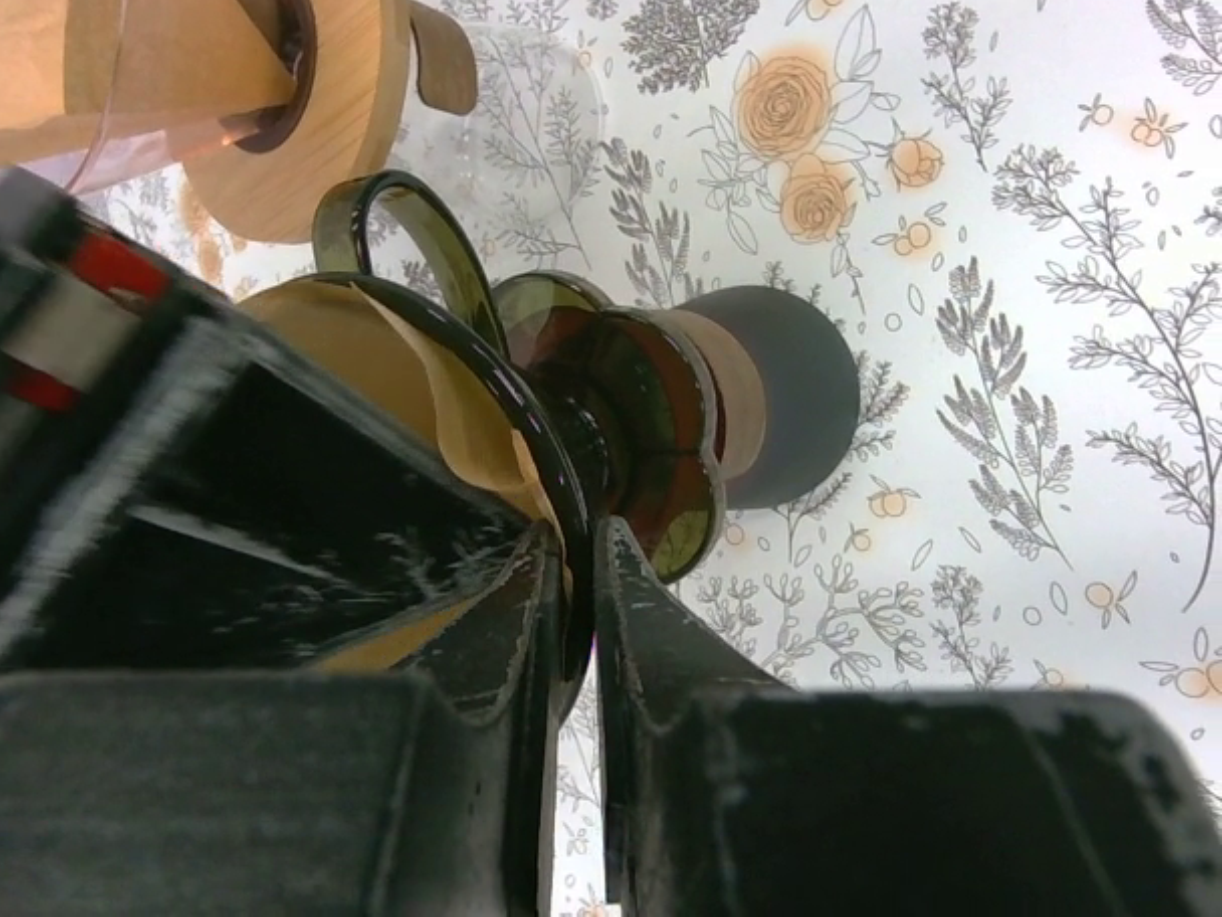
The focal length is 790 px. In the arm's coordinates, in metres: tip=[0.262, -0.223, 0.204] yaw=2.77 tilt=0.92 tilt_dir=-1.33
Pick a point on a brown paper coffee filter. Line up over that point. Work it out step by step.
Brown paper coffee filter: pixel (31, 17)
Where the gripper would land: (889, 425)
Error right in the picture ≈ -0.190 m
Error up in the picture ≈ 0.130 m
Picture right, in the arm's axes = (cos(yaw), sin(yaw)) = (cos(2.77), sin(2.77)) = (-0.932, 0.363)
Picture up, in the arm's axes = (-sin(yaw), cos(yaw)) = (-0.363, -0.932)
Move = error right × picture right + error up × picture up = -0.190 × (-0.932, 0.363) + 0.130 × (-0.363, -0.932) = (0.130, -0.190) m
Goal = tip + move = (0.262, -0.223) + (0.130, -0.190) = (0.392, -0.413) m
Distance to move = √(0.130² + (-0.190)²) = 0.230 m
Lined up before the move (within 0.02 m)? 0.230 ≥ 0.02, so no
